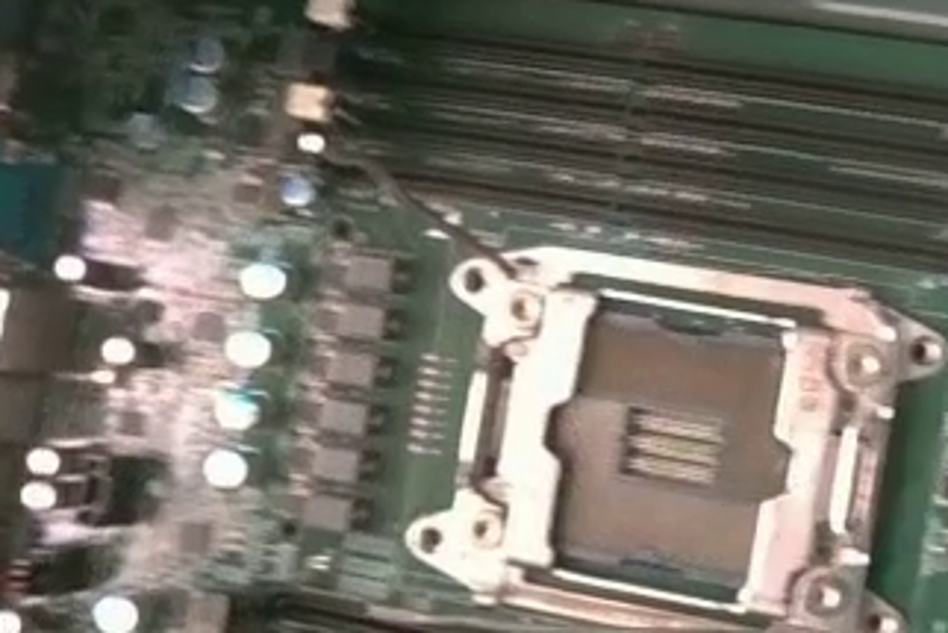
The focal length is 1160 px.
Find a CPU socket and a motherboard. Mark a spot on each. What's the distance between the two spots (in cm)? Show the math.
CPU socket: at (678, 425), depth ~ 23.8 cm
Motherboard: at (496, 345), depth ~ 24.3 cm
Offset across the image ~ 4.1 cm
Depth offset = 24.3 - 23.8 = 0.5 cm
Total distance = sqrt(offset across the image**2 + depth offset**2) = sqrt(4.1**2 + 0.5**2) = 4.1 cm
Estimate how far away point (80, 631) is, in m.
0.26
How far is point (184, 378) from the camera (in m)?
0.26
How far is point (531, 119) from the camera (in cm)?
24.8
